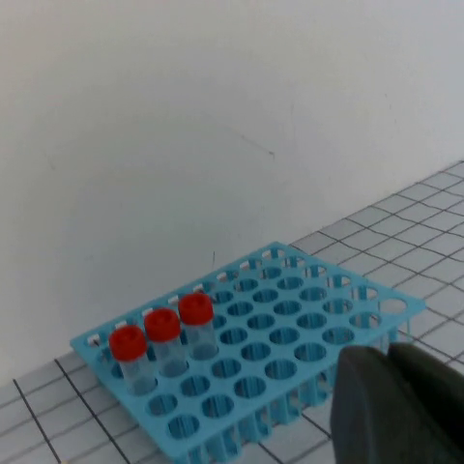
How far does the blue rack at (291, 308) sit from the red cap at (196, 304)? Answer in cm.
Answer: 12.1
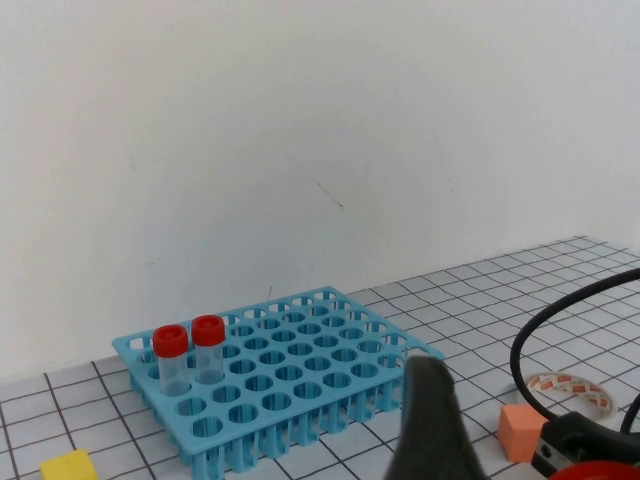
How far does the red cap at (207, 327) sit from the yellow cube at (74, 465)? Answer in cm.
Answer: 15.1
